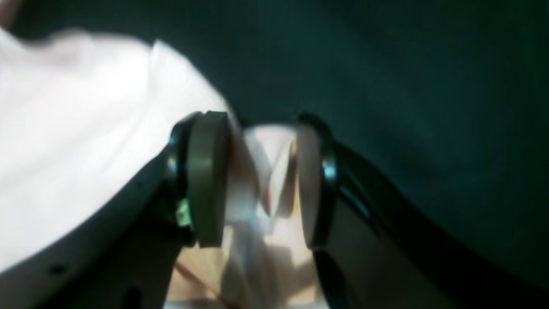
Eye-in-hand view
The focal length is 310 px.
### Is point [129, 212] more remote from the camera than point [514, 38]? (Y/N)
N.

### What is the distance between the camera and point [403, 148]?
16.5 cm.

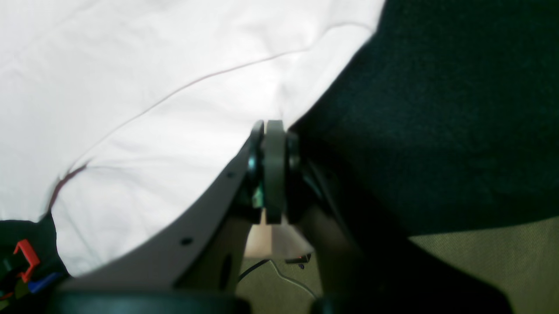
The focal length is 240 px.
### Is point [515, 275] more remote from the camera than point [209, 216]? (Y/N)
Y.

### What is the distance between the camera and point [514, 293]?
77.7 cm.

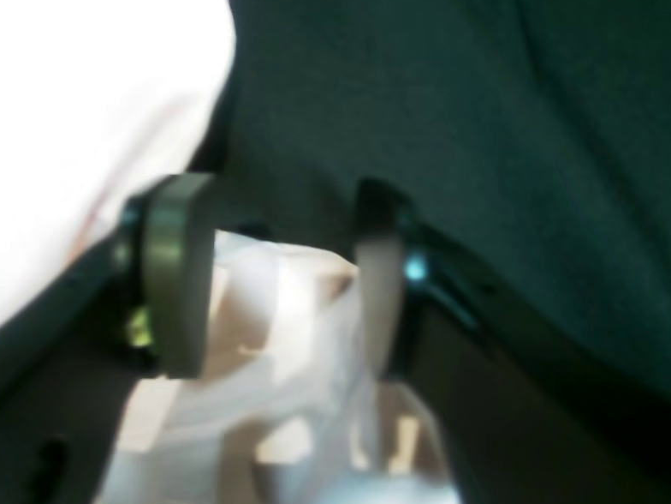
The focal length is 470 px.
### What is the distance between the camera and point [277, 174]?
17.1 cm.

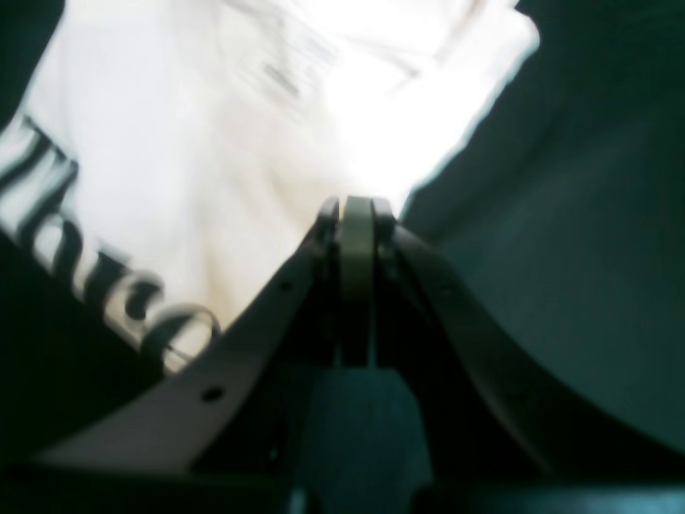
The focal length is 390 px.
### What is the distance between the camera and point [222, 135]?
20.9 cm.

